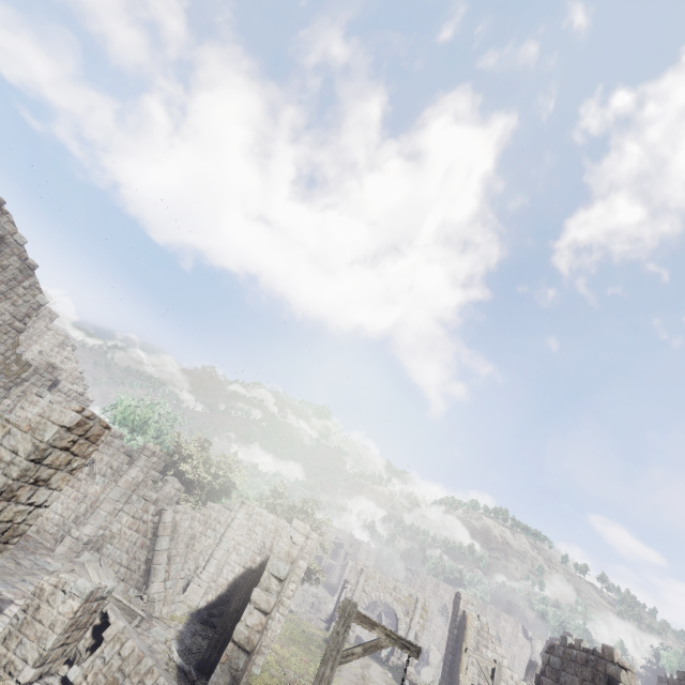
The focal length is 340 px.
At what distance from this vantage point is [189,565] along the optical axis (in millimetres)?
21297

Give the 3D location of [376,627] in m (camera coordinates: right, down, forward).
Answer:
(0.60, 5.07, 6.09)

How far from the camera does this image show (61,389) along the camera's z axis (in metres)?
24.0

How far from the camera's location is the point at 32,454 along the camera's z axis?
19.6 ft

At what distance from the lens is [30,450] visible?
19.7ft

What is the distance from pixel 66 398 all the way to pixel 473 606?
32894 millimetres

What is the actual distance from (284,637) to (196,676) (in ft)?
39.6

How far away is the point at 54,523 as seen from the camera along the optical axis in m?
18.0

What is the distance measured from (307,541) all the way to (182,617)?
273 inches

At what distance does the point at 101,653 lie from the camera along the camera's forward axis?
8.91 m

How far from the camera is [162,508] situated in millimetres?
18125

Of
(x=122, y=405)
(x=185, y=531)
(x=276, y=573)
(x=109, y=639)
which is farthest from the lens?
(x=122, y=405)

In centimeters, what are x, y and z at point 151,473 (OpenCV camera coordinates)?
(-1076, 738, 1928)

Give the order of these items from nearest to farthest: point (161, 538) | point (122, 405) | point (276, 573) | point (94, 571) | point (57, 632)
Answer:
point (57, 632), point (276, 573), point (94, 571), point (161, 538), point (122, 405)

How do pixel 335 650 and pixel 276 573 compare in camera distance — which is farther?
pixel 276 573

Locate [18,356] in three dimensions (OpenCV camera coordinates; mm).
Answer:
(-19335, 863, 20453)

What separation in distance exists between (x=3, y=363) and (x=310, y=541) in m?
20.3

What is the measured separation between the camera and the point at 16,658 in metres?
8.18

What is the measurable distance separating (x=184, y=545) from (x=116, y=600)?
15.2 feet

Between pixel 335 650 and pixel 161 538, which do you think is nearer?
pixel 335 650

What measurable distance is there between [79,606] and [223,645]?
6.90 meters

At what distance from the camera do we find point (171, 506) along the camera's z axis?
18.4 metres

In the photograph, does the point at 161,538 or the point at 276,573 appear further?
the point at 161,538
